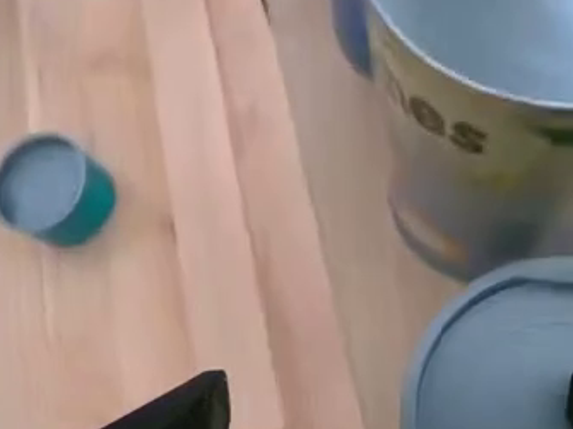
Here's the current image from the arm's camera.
If the gripper were to line up with the small blue-grey-topped can at x=53, y=188, would it shift left or right? Answer: left
How far ahead, along the approach direction, is the small blue-grey-topped can at x=53, y=188 from the gripper fingers? Answer: roughly 24.1 centimetres
